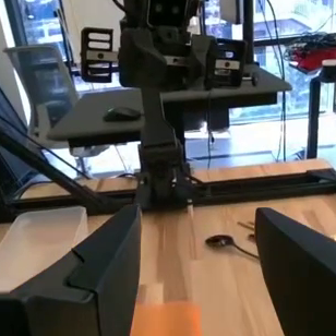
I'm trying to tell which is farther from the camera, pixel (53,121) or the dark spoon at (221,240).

Pixel (53,121), by depth.

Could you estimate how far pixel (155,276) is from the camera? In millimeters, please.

563 millimeters.

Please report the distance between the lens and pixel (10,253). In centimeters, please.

59.2 centimeters or so.

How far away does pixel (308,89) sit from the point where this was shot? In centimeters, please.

Close to 244.6 centimeters.

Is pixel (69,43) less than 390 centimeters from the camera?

yes

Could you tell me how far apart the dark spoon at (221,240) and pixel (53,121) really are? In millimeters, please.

approx 1925 millimeters

